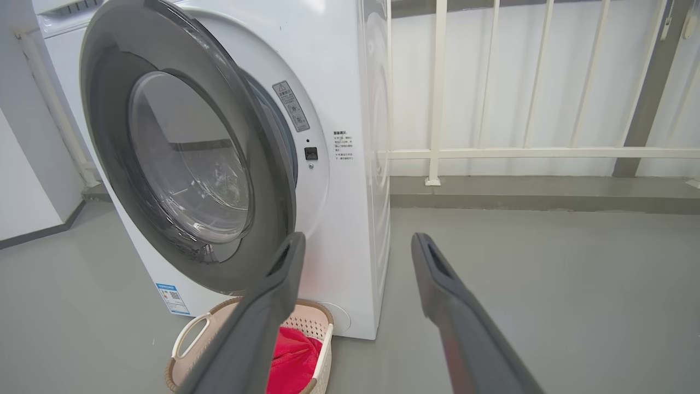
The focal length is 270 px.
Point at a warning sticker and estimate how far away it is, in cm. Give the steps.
Location: (283, 91)
Edge pixels: (279, 82), (304, 129)
Apparent size = √((304 − 279)² + (129 − 82)²) = 53 px
Physical size ≈ 8.6 cm
Distance from the camera = focal length × physical size ÷ apparent size = 270 × 8.6 ÷ 53 = 43.8 cm
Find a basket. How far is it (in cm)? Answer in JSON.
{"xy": [309, 319], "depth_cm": 63.1}
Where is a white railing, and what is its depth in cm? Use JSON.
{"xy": [572, 151], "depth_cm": 122.3}
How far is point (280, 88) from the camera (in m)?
0.45
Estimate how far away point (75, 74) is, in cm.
49.9
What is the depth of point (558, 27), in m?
1.08
